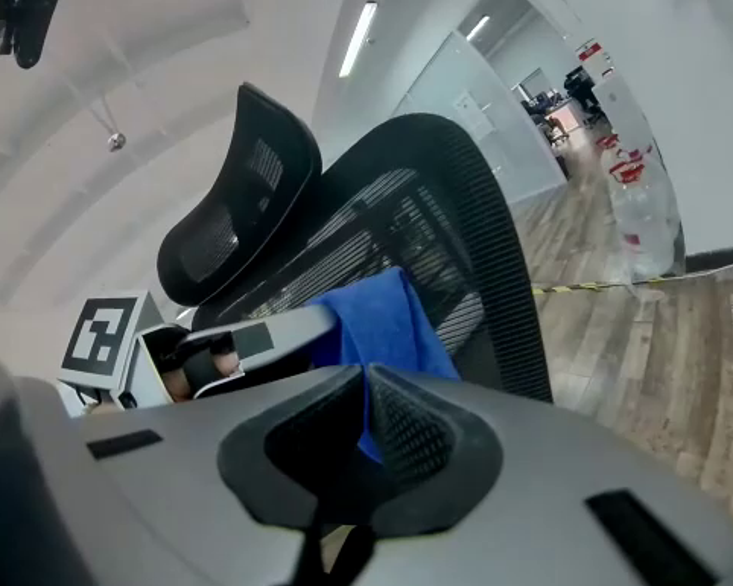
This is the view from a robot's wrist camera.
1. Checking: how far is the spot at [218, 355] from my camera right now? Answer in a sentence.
Relative to the camera, the spot at [218, 355] sits at a depth of 5.4 in.
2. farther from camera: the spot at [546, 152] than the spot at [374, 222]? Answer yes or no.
Yes
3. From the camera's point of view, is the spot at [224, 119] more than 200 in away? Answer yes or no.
No
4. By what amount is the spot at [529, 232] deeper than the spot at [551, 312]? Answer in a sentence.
Along the optical axis, the spot at [529, 232] is offset behind the spot at [551, 312] by 31.9 in.
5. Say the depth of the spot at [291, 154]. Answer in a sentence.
Relative to the camera, the spot at [291, 154] sits at a depth of 6.5 in.
